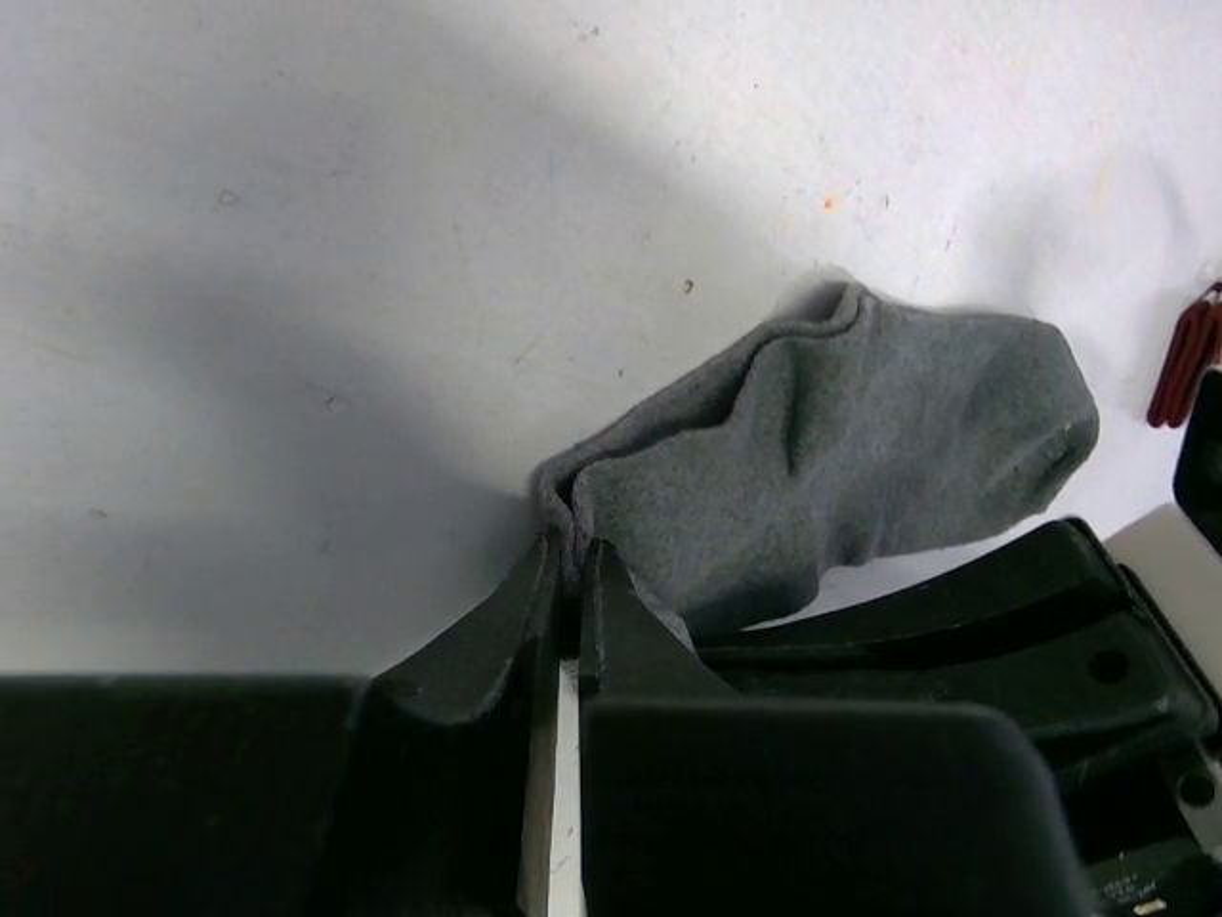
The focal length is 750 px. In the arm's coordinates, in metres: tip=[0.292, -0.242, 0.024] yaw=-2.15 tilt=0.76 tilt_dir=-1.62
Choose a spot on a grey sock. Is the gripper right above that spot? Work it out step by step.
Grey sock: at (841, 459)
Where the gripper would land: (543, 524)
Offset right in the picture: about 0.097 m
Offset up in the picture: about -0.014 m (measured in the arm's xy plane; from this camera angle, the point appears above the landing spot)
Picture right, in the arm's axes = (cos(yaw), sin(yaw)) = (cos(-2.15), sin(-2.15)) = (-0.547, -0.837)
Picture up, in the arm's axes = (-sin(yaw), cos(yaw)) = (0.837, -0.547)
Move = offset right * picture right + offset up * picture up = 0.097 * (-0.547, -0.837) + (-0.014) * (0.837, -0.547) = (-0.065, -0.074) m
Goal = tip + move = (0.292, -0.242) + (-0.065, -0.074) = (0.227, -0.316) m
Length of the move = sqrt((-0.065)^2 + (-0.074)^2) = 0.098 m
Lined up (within 0.02 m)? 0.098 >= 0.02, so no
